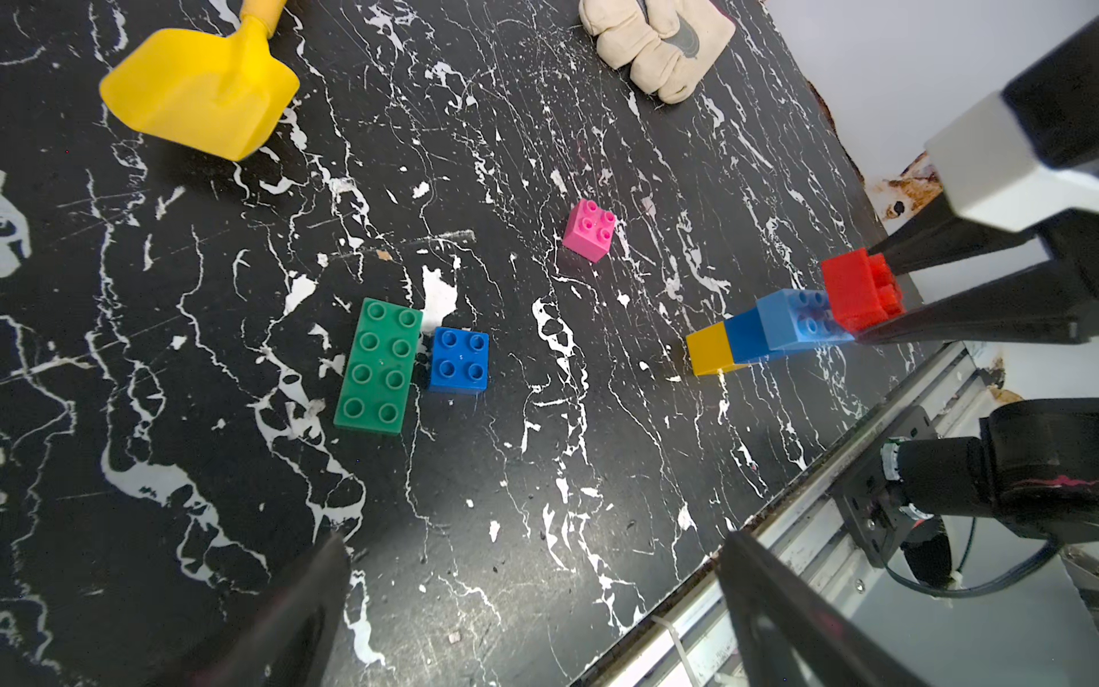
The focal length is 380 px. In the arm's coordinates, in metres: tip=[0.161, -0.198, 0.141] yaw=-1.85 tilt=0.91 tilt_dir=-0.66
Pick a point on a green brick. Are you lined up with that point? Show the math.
Green brick: at (378, 366)
Going straight down, the gripper lands at: (433, 518)
Error right in the picture ≈ -0.039 m
Error up in the picture ≈ 0.069 m
Picture right, in the arm's axes = (cos(yaw), sin(yaw)) = (cos(-1.85), sin(-1.85)) = (-0.276, -0.961)
Picture up, in the arm's axes = (-sin(yaw), cos(yaw)) = (0.961, -0.276)
Move = error right × picture right + error up × picture up = -0.039 × (-0.276, -0.961) + 0.069 × (0.961, -0.276) = (0.077, 0.018) m
New position = tip + move = (0.161, -0.198) + (0.077, 0.018) = (0.238, -0.180) m
Length of the move = √(0.077² + 0.018²) = 0.079 m
Lined up (within 0.02 m)? 0.079 ≥ 0.02, so no
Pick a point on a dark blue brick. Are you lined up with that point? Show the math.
Dark blue brick: at (459, 361)
Going straight down, the gripper lands at: (433, 518)
Error right in the picture ≈ 0.003 m
Error up in the picture ≈ 0.076 m
Picture right, in the arm's axes = (cos(yaw), sin(yaw)) = (cos(-1.85), sin(-1.85)) = (-0.276, -0.961)
Picture up, in the arm's axes = (-sin(yaw), cos(yaw)) = (0.961, -0.276)
Move = error right × picture right + error up × picture up = 0.003 × (-0.276, -0.961) + 0.076 × (0.961, -0.276) = (0.072, -0.024) m
New position = tip + move = (0.161, -0.198) + (0.072, -0.024) = (0.233, -0.222) m
Length of the move = √(0.072² + (-0.024)²) = 0.076 m
Lined up (within 0.02 m)? 0.076 ≥ 0.02, so no
